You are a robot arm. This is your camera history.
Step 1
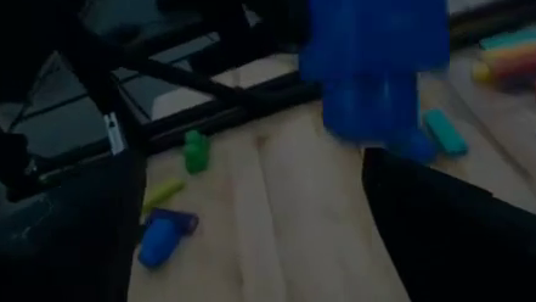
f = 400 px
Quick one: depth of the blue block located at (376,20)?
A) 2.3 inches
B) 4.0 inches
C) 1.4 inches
B

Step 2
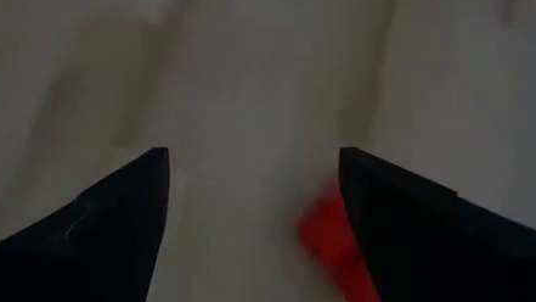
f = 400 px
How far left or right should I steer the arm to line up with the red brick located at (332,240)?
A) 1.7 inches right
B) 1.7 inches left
A

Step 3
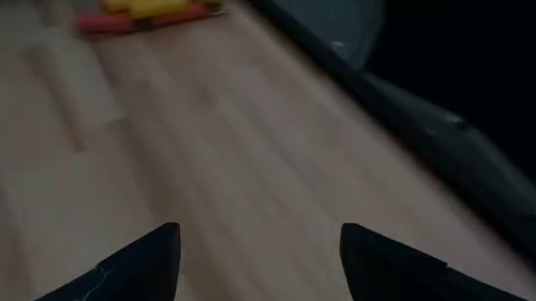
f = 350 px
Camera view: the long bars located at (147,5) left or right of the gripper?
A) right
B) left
B

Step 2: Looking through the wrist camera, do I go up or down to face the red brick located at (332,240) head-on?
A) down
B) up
A

